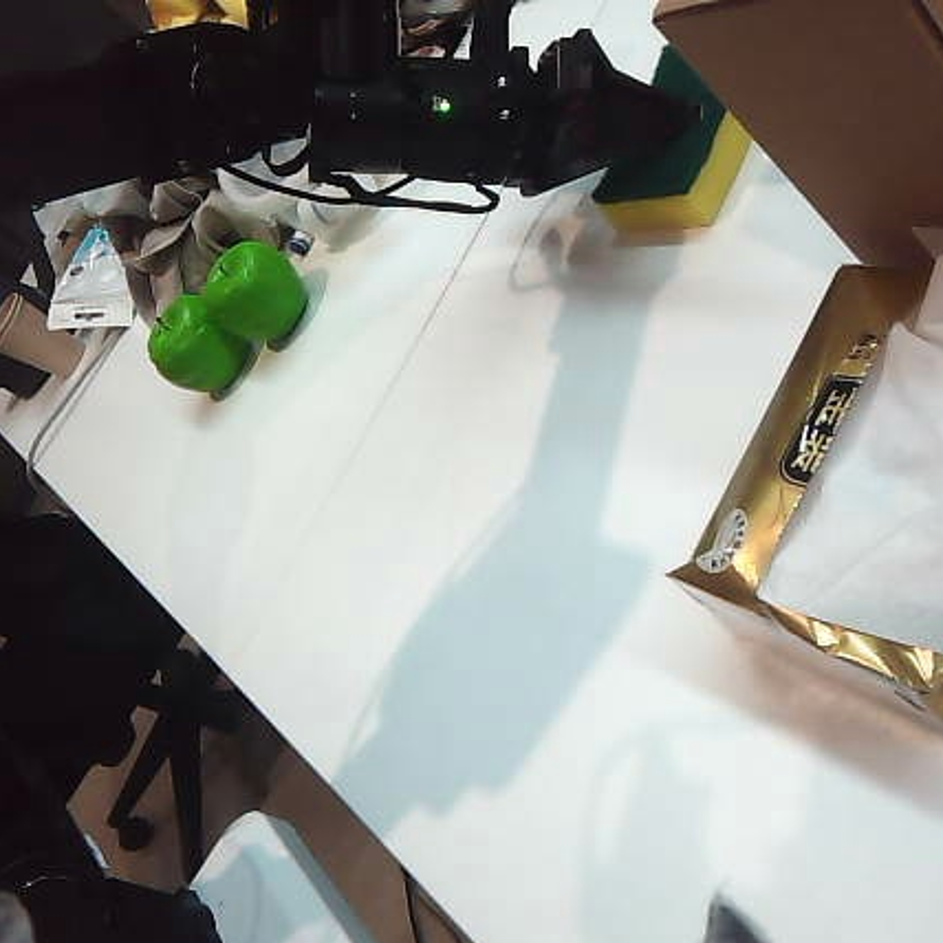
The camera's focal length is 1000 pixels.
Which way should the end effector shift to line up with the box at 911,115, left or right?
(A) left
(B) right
(B)
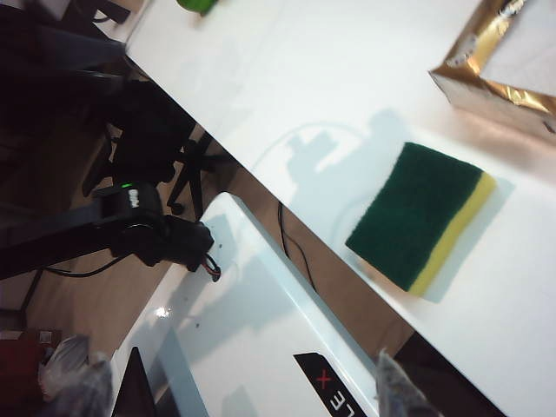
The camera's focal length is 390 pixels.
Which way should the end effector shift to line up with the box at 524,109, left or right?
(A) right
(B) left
(A)
